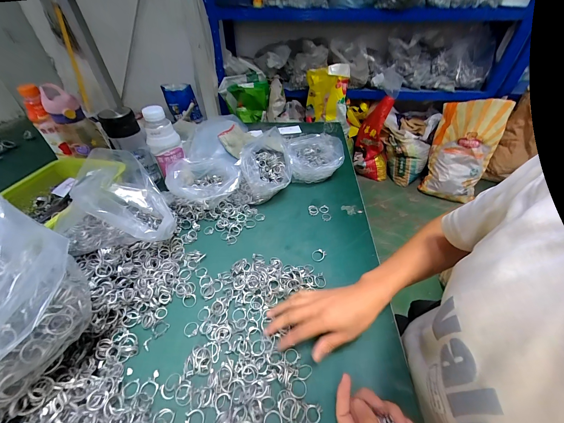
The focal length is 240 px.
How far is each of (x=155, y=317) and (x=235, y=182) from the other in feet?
0.94

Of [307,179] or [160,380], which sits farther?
[307,179]

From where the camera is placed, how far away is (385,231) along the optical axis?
1464mm

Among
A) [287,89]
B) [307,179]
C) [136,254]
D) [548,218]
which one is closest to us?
[548,218]

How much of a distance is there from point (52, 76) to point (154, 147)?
2.23 meters

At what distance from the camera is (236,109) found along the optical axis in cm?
174.3

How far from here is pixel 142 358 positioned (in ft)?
1.08

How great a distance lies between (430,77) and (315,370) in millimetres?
2037

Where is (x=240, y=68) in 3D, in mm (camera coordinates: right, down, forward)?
(-298, -1034, 1715)

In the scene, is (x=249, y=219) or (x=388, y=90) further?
(x=388, y=90)

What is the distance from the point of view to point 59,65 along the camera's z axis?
185.6 centimetres

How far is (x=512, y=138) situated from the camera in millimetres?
1596

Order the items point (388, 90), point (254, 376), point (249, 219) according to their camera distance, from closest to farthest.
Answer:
point (254, 376) < point (249, 219) < point (388, 90)

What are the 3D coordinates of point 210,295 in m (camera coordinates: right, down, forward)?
(-0.117, 0.138, 0.388)

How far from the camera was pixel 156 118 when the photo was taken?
482mm

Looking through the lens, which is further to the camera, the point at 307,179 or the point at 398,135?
the point at 398,135

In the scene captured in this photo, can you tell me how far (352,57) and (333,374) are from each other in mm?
1775

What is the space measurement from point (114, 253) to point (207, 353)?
0.21 m

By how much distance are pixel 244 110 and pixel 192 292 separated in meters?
1.62

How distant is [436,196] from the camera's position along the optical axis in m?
1.64

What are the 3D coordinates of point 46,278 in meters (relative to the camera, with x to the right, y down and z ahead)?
(-0.228, 0.065, 0.230)

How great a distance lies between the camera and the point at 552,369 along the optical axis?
0.15 metres

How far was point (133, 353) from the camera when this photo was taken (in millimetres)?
331
